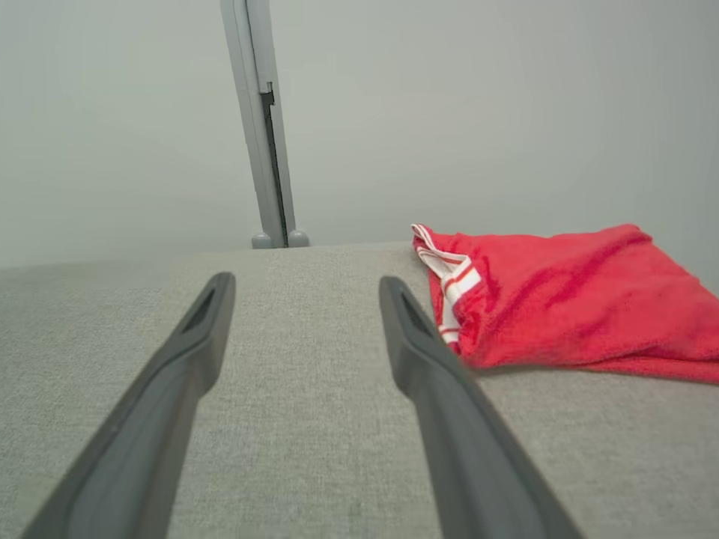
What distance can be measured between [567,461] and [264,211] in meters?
0.587

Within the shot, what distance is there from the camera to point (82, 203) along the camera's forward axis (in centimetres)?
63.5

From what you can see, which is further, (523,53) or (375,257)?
(523,53)

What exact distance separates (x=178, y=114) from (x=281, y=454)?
57.4 centimetres

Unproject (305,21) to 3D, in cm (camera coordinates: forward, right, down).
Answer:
(51.3, -7.6, -35.8)

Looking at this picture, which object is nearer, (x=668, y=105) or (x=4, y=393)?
(x=4, y=393)

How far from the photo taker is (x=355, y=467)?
0.184 metres

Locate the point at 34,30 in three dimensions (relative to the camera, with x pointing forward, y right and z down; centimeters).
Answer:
(48.2, -49.5, -36.9)

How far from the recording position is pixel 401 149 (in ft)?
2.034

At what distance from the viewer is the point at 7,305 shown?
1.007ft

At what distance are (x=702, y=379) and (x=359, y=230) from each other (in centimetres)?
52.5

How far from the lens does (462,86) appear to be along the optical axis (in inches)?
22.66

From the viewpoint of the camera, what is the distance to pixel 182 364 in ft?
0.234

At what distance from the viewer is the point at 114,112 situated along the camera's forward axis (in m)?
0.555

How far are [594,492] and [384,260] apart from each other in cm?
23.2

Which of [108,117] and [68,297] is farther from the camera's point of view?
[108,117]

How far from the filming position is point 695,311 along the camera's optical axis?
0.257m

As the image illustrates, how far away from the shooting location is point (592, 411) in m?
0.217

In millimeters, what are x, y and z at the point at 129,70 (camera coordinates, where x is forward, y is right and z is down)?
(525, -358, -313)

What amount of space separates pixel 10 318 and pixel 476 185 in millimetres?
662

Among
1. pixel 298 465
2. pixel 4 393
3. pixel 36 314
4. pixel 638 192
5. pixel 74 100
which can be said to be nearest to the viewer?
pixel 298 465

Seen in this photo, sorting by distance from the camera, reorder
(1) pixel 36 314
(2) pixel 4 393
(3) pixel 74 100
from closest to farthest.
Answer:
(2) pixel 4 393, (1) pixel 36 314, (3) pixel 74 100

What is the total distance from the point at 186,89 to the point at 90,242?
0.380m
